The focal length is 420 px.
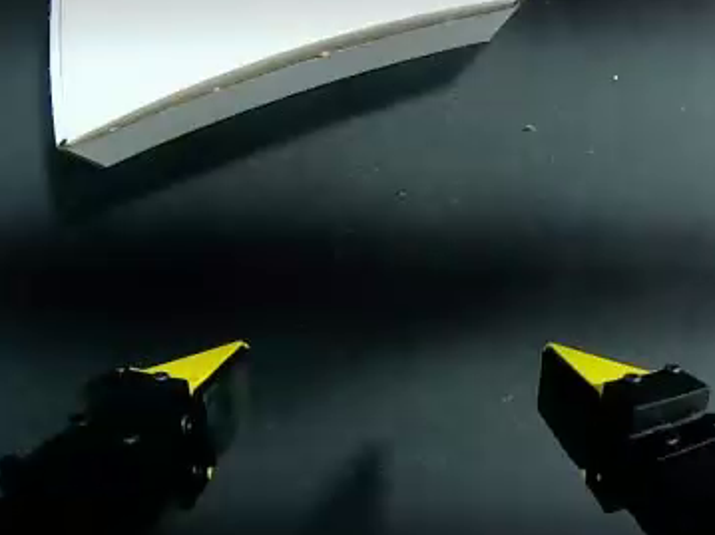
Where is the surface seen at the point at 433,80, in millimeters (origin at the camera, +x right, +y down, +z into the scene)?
(34, -85, 175)

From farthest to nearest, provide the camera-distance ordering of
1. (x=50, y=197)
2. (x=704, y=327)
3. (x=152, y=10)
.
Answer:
1. (x=704, y=327)
2. (x=50, y=197)
3. (x=152, y=10)

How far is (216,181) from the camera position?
171mm

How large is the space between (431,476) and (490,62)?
0.658 feet

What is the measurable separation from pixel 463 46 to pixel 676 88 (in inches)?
5.71

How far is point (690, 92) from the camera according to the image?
18.5cm

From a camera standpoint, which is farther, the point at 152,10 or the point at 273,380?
the point at 273,380

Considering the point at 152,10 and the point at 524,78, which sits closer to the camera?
the point at 152,10

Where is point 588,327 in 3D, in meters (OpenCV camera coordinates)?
(0.112, 0.033, 0.184)

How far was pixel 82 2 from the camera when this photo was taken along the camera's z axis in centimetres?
11.8

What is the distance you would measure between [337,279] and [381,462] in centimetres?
8.7

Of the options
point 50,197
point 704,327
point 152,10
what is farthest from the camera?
point 704,327

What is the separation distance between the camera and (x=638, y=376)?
0.218 feet

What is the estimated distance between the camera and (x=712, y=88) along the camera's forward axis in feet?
0.613

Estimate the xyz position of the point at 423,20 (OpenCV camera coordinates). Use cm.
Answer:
(2.3, -8.9, 13.2)

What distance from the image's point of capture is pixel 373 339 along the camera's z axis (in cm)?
17.7

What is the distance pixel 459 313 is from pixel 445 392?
37 mm

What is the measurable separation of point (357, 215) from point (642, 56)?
0.194m

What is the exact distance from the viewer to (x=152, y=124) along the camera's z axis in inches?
5.57

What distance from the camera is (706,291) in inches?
7.44

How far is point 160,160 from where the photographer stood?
0.169 metres

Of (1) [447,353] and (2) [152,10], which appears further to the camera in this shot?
(1) [447,353]

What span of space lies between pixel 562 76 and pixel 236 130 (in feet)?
0.533
